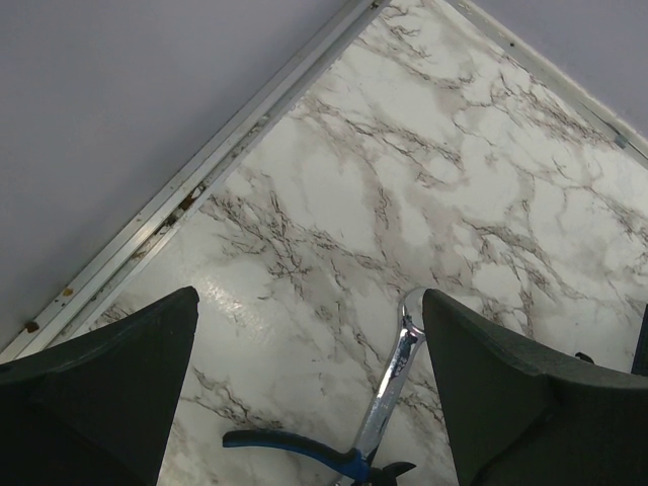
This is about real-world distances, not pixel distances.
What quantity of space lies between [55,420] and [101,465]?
0.022m

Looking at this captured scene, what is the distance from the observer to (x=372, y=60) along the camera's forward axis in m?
0.412

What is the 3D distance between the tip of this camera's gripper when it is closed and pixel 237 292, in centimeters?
19.0

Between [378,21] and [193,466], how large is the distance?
1.490ft

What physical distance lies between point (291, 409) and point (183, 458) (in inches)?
3.35

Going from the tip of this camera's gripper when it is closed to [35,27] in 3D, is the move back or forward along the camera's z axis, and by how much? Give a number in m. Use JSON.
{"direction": "forward", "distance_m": 0.032}

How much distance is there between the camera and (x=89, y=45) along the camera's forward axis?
0.209m

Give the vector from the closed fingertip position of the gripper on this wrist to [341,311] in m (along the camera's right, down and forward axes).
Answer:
(0.019, 0.036, 0.194)

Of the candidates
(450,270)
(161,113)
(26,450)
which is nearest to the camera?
(26,450)

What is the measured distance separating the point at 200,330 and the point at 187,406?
0.186ft

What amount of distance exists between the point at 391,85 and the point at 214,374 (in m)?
0.325

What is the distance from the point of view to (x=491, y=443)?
0.287 feet

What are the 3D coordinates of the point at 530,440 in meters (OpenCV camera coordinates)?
(0.037, 0.035, 0.071)

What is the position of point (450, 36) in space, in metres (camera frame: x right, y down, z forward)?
(0.139, -0.239, 0.446)

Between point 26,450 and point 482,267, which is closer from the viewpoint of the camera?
point 26,450

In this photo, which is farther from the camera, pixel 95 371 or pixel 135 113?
pixel 135 113

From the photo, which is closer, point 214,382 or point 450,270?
point 214,382

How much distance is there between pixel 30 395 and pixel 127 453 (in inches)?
1.59

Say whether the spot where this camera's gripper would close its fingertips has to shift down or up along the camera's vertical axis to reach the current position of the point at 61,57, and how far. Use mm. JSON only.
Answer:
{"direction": "up", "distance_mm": 116}

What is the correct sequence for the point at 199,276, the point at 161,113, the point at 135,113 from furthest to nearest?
the point at 199,276 > the point at 161,113 > the point at 135,113

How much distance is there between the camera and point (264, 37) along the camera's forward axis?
0.357 meters

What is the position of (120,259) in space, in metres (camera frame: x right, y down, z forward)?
(-0.170, 0.010, 0.324)

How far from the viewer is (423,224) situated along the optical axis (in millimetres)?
382

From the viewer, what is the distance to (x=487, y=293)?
382 millimetres

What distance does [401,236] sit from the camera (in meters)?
0.373

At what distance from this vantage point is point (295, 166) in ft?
1.194

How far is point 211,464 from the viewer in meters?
0.292
